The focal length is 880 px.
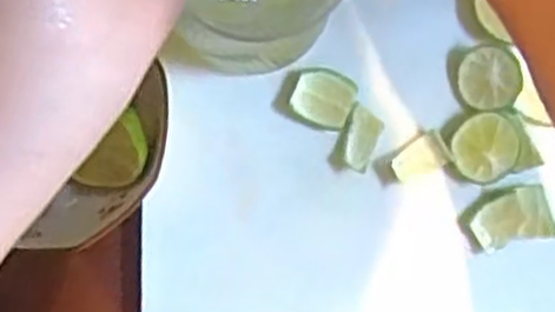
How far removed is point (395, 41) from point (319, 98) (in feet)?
0.156

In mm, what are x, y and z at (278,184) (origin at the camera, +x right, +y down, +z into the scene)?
(1, 14, 434)

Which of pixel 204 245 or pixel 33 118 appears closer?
pixel 33 118

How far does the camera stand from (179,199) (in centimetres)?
42.7

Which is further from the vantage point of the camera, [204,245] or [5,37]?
[204,245]

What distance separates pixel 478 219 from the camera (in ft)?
1.413

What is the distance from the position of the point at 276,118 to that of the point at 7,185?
9.70 inches

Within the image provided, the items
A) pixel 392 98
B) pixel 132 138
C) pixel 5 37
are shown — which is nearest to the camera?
pixel 5 37

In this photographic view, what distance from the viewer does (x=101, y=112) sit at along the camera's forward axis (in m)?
0.201

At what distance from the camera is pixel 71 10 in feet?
0.625

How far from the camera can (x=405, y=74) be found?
430mm

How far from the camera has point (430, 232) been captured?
435mm

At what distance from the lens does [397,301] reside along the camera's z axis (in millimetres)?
439

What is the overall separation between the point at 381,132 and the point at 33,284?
0.595ft

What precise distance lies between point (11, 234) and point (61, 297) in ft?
0.808

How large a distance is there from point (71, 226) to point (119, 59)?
0.219 metres

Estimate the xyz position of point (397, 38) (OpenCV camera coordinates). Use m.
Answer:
(0.058, -0.057, 0.428)

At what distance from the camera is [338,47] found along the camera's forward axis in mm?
424

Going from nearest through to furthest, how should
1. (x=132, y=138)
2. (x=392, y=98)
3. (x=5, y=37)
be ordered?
1. (x=5, y=37)
2. (x=132, y=138)
3. (x=392, y=98)

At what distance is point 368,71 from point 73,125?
251 millimetres

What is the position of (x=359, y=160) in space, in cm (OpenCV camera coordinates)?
(4.0, 0.2, 42.3)

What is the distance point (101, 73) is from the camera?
19.8 centimetres

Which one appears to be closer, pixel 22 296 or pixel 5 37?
pixel 5 37
